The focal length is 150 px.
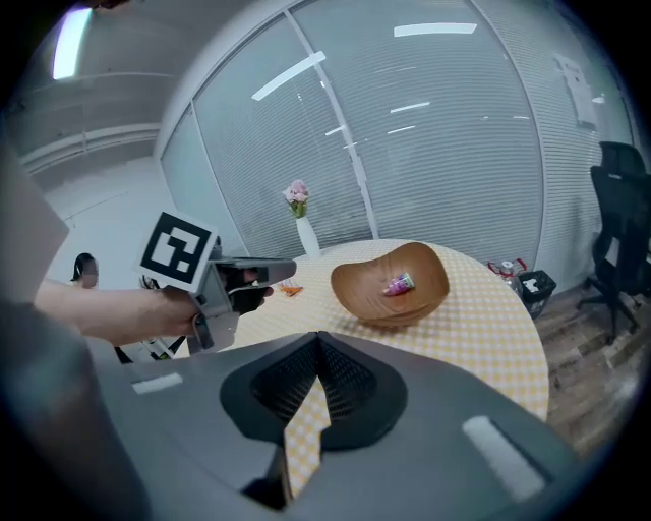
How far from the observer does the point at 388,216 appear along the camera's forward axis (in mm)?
770

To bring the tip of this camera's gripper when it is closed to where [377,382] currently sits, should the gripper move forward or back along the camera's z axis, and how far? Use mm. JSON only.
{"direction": "back", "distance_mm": 55}

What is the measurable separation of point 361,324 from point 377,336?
1.87 inches

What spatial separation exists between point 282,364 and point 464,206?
0.949 meters

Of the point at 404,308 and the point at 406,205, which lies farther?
the point at 406,205

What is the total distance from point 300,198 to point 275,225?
0.536m

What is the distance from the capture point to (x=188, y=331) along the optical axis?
0.136 metres

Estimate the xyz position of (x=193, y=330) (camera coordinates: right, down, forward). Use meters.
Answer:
(-0.152, 0.083, 0.138)

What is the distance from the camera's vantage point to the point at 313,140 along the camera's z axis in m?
0.717

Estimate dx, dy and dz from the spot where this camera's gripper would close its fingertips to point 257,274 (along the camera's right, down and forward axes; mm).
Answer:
(-70, -36, 63)

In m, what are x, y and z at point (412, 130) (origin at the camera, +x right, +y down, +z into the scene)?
(0.409, -0.597, 0.530)

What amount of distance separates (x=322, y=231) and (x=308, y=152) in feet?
1.571

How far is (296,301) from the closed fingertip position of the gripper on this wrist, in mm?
374

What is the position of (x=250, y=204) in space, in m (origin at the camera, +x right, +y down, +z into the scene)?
(-0.555, -0.417, 1.057)

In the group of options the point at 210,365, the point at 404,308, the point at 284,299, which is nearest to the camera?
the point at 210,365

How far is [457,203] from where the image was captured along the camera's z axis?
0.600 m

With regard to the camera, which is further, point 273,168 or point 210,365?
point 273,168

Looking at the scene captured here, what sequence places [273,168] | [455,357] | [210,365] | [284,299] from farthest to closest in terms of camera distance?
1. [273,168]
2. [284,299]
3. [455,357]
4. [210,365]

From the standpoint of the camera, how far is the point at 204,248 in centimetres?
11.7

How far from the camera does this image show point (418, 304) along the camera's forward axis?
0.914 feet

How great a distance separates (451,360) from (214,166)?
65.72 inches

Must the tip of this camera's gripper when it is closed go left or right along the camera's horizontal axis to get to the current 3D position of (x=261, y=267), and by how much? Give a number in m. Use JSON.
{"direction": "left", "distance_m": 0.065}

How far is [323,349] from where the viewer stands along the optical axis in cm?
9.4

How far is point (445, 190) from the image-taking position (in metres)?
0.601

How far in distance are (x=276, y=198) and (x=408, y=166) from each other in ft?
2.648

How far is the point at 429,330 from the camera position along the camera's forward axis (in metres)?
0.230

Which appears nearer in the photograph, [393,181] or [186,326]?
[186,326]
